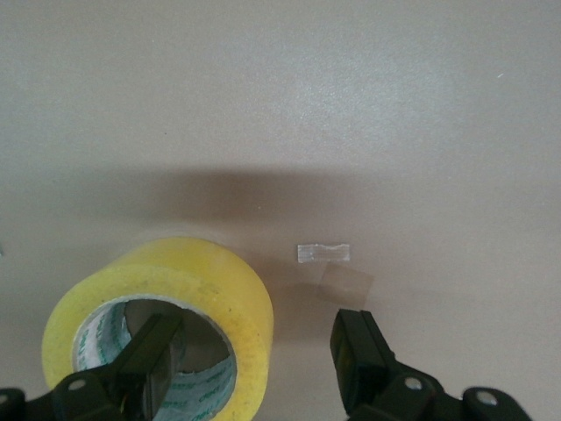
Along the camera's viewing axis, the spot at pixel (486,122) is 0.184 m out.
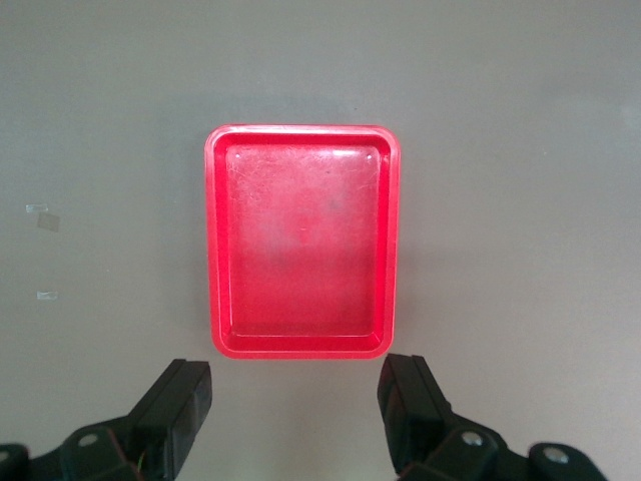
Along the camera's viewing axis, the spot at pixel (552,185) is 0.566 m out.
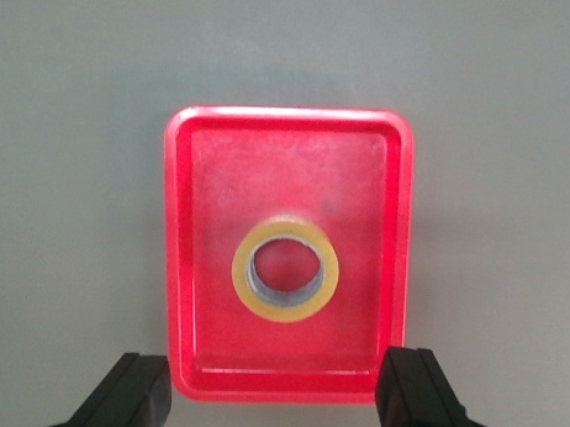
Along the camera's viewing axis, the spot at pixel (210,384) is 0.562 m out.
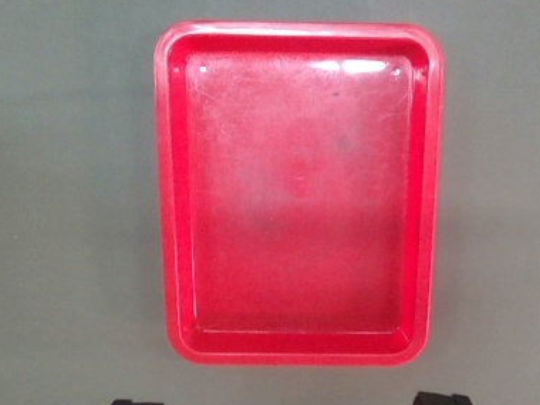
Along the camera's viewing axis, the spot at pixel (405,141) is 0.540 m out.
